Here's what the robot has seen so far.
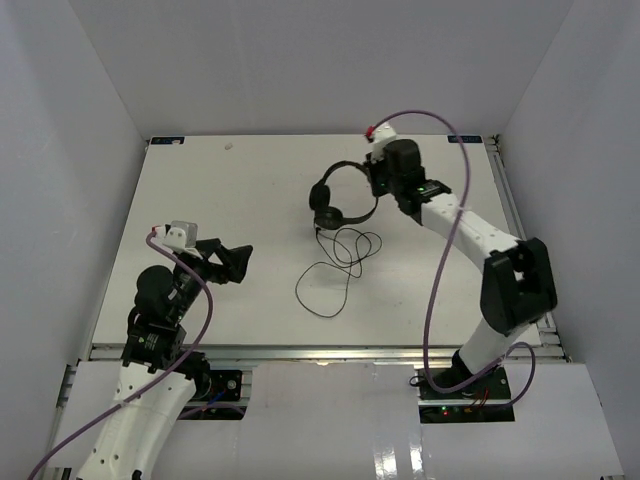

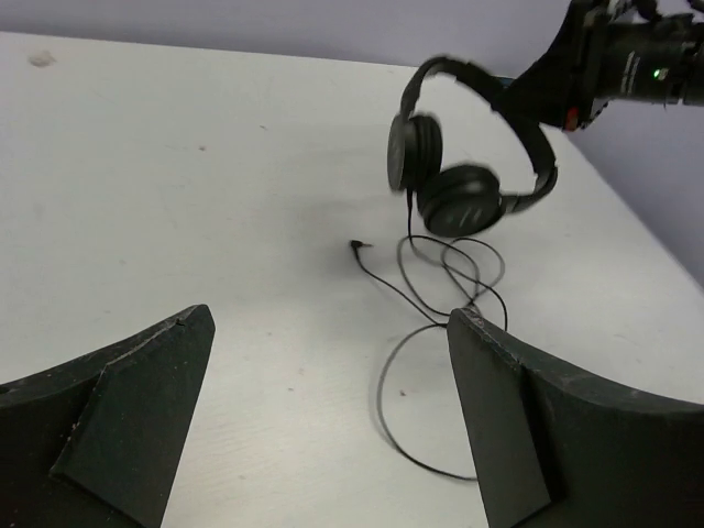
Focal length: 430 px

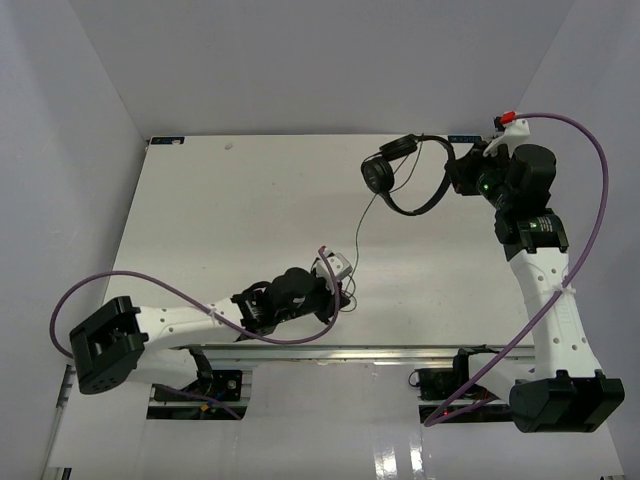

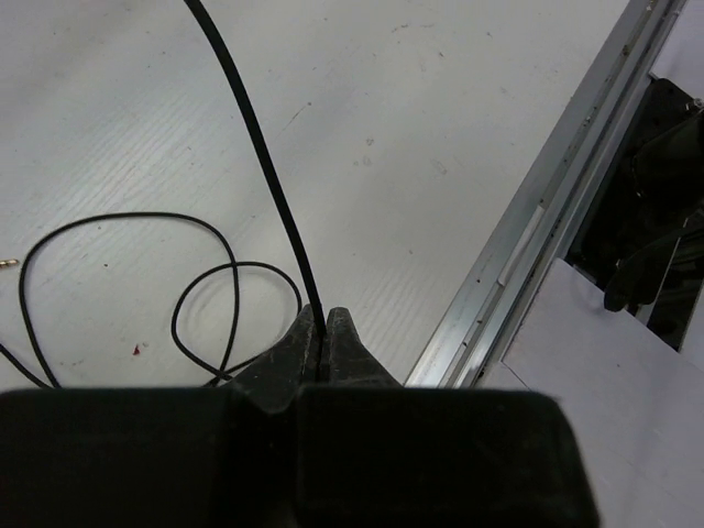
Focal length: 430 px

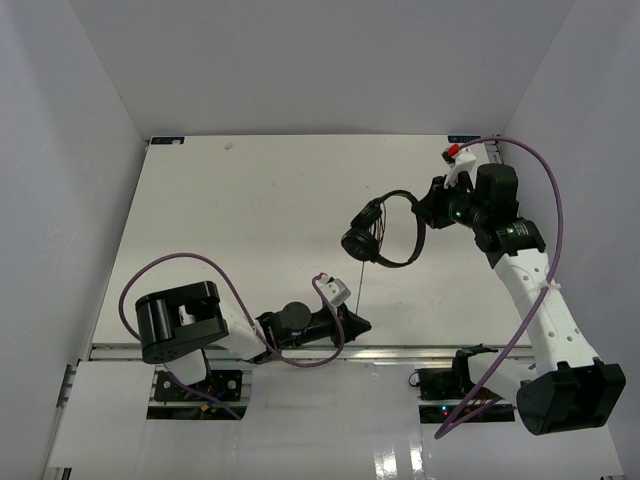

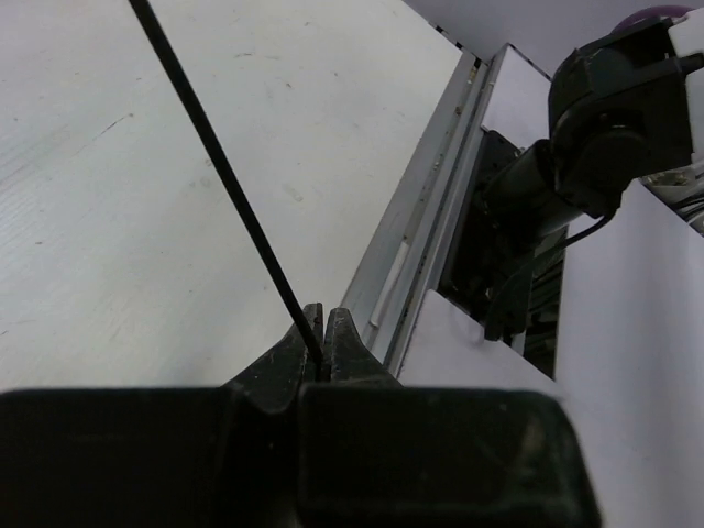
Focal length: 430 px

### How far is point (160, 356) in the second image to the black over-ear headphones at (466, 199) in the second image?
27.4 cm

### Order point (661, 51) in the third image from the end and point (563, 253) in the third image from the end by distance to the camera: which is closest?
point (563, 253) in the third image from the end

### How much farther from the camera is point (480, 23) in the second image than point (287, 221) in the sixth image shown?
52.1 cm

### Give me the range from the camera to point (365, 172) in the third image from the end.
29.0 cm

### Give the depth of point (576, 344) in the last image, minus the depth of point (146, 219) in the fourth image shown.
8.9 cm

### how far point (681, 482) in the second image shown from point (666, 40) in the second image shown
37.6 cm

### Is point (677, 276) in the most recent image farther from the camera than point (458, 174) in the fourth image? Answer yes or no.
yes

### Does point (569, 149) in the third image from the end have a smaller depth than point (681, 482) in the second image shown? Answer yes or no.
no

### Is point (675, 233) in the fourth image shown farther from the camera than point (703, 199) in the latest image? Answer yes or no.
no

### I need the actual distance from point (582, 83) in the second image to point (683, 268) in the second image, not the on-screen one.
53.0 cm

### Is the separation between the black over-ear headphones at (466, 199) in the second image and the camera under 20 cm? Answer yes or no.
no

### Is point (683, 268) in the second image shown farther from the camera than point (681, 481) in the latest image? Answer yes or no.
yes

